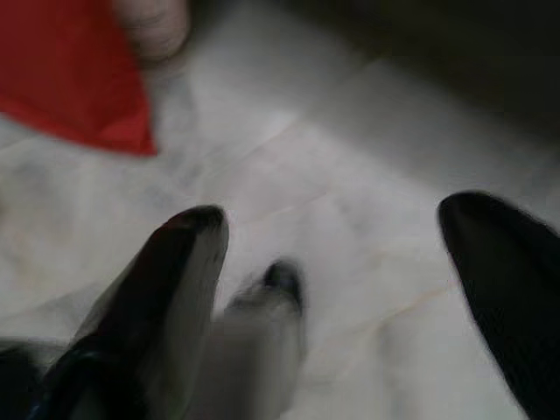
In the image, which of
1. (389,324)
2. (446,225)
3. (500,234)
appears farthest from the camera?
(389,324)

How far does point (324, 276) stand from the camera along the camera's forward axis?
62.6 centimetres

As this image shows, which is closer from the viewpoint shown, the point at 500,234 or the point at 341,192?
the point at 500,234

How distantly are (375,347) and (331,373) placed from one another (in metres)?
0.090

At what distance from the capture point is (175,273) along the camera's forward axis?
0.065 m

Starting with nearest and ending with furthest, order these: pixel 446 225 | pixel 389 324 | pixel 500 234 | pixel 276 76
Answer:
pixel 500 234 → pixel 446 225 → pixel 389 324 → pixel 276 76

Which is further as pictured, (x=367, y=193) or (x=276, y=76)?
(x=276, y=76)

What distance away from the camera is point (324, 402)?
2.016 feet

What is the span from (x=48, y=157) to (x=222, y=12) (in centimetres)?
51.6

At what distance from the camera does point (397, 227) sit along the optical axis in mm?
625

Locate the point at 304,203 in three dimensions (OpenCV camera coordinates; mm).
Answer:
(50, -5, 639)

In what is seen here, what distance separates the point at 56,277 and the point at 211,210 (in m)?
0.823

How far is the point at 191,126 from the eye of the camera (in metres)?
0.695

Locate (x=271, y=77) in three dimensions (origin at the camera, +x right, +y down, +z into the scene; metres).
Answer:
(-0.011, -0.277, 0.757)

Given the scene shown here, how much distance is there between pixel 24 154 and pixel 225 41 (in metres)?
0.521

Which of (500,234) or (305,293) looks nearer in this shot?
(500,234)

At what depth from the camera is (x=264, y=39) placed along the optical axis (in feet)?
2.665

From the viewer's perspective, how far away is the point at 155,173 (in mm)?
685

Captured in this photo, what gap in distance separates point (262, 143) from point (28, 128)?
547 mm

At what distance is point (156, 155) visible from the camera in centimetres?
68.7

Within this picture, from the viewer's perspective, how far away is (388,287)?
0.616 m

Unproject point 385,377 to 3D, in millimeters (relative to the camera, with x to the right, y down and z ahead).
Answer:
(188, 296, 607)

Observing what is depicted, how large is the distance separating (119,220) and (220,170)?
0.778ft
